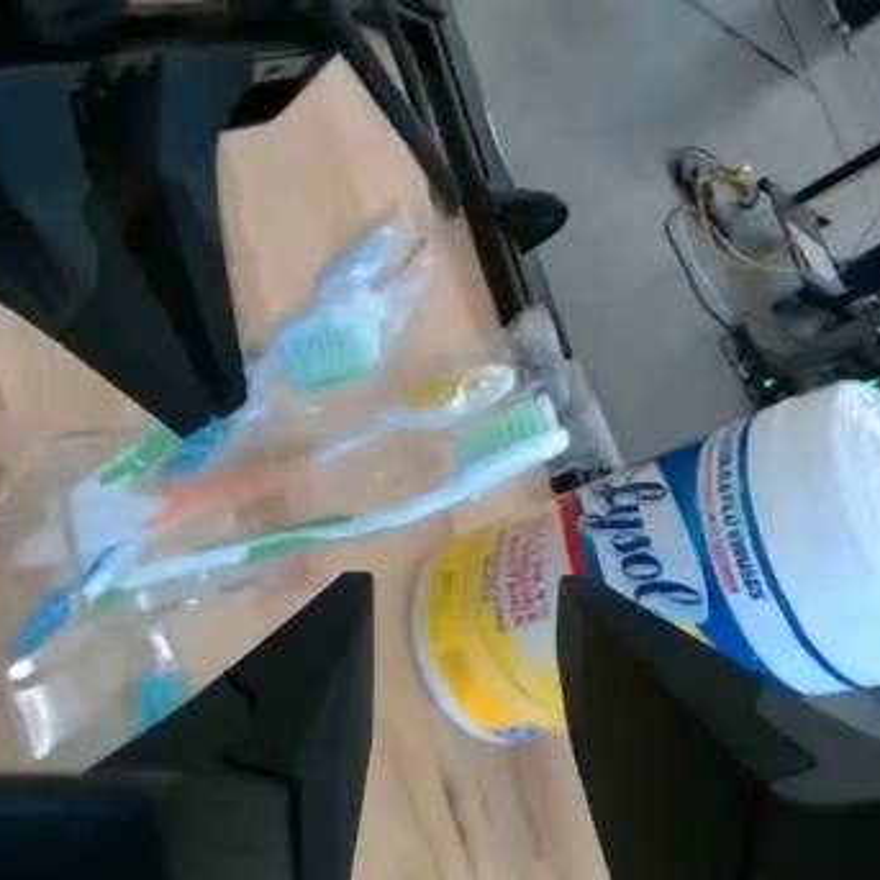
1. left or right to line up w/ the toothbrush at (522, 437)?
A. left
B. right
B
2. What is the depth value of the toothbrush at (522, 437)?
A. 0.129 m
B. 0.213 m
B
